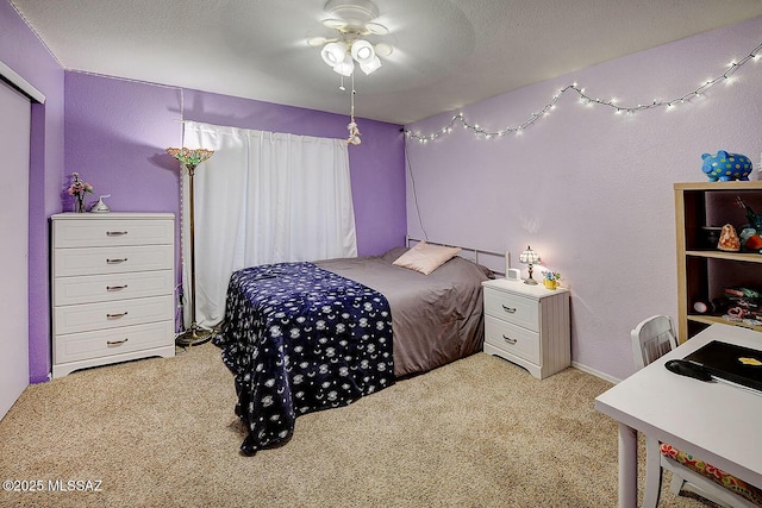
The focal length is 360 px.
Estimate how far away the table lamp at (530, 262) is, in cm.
299.4
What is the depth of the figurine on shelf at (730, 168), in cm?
185.1
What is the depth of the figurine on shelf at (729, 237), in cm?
187.1
